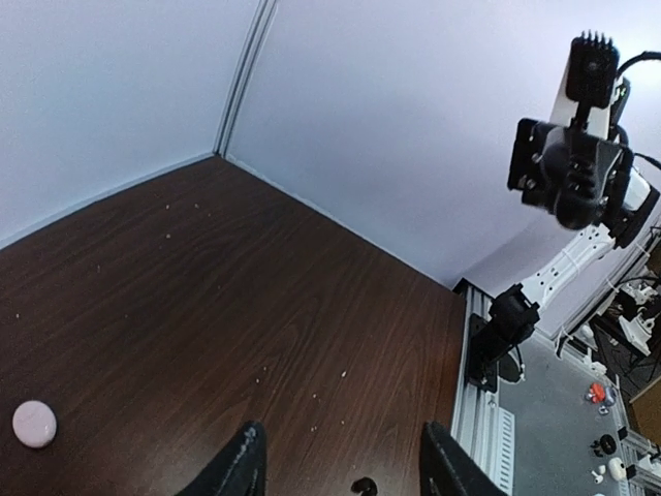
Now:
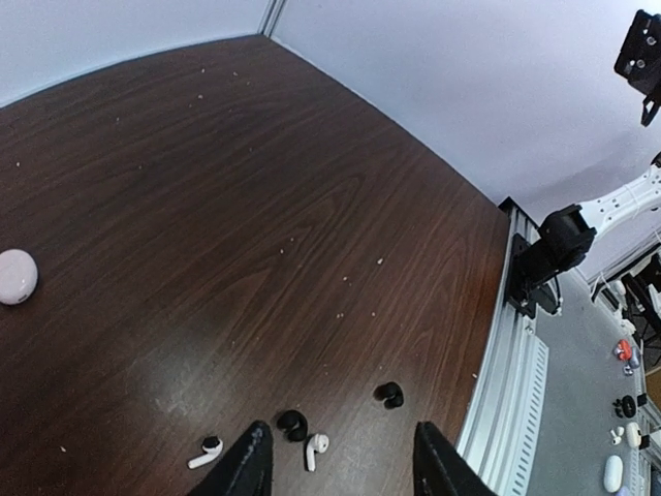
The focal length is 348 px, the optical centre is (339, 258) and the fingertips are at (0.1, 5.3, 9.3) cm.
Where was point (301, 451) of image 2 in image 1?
out of view
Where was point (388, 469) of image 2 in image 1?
out of view
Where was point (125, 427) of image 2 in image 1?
out of view
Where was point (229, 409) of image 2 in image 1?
out of view
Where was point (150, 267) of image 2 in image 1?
[150, 408]
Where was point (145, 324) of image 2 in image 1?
[154, 457]
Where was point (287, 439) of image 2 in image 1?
out of view
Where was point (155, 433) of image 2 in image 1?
out of view
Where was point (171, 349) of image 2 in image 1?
[179, 475]
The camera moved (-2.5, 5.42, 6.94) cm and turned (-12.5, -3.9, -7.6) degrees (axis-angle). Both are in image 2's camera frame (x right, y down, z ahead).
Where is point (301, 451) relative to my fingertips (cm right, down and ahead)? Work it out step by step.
Same point in image 1: out of view, so can't triangulate
Depth by eye: about 25.8 cm
Right of the camera: about -3.2 cm
Down from the camera: about 15.9 cm
From the fingertips = (right, down, depth) - fingertips = (-3.2, 15.9, 25.8) - (0.1, 5.3, 9.3) = (-3.3, 10.6, 16.5) cm
If I closed now, would that point be between the fingertips? no
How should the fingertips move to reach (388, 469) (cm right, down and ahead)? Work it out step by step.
Same point in image 1: out of view, so can't triangulate
Depth by eye: about 27.8 cm
Right of the camera: about 4.5 cm
Down from the camera: about 19.4 cm
From the fingertips = (right, down, depth) - fingertips = (4.5, 19.4, 27.8) - (0.1, 5.3, 9.3) = (4.4, 14.1, 18.5) cm
If I closed now, would that point be between the fingertips? no
